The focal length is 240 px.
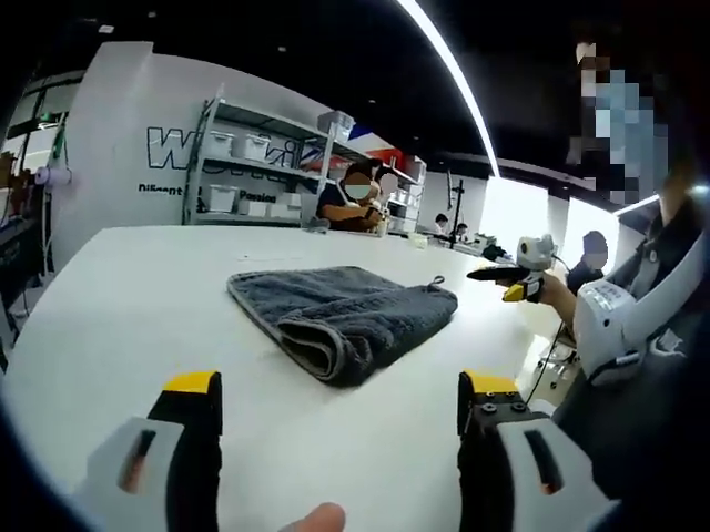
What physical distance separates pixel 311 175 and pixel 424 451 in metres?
3.014

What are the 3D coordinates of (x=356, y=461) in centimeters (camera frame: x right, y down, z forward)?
(0.4, 13.0, 11.9)

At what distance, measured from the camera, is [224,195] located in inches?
84.88

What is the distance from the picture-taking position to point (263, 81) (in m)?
2.355

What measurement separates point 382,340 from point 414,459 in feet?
0.419

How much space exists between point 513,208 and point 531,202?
2.150 feet

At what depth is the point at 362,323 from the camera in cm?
24.9

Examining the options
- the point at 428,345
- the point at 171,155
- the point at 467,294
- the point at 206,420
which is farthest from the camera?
the point at 171,155

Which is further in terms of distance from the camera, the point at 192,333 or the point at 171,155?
the point at 171,155

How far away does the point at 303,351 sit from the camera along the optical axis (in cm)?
22.6

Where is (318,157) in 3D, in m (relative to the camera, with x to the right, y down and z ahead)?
(-0.520, -1.830, 3.523)

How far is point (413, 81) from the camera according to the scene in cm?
245.2

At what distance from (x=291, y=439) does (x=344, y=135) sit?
11.950 feet

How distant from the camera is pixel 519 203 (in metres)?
5.180

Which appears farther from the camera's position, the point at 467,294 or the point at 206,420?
the point at 467,294

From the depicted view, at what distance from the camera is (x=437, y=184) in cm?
643.4

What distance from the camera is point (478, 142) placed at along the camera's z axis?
4.043 m

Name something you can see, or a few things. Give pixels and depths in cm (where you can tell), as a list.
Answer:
- white desk (122,300)
- grey towel (338,310): 28.0 cm
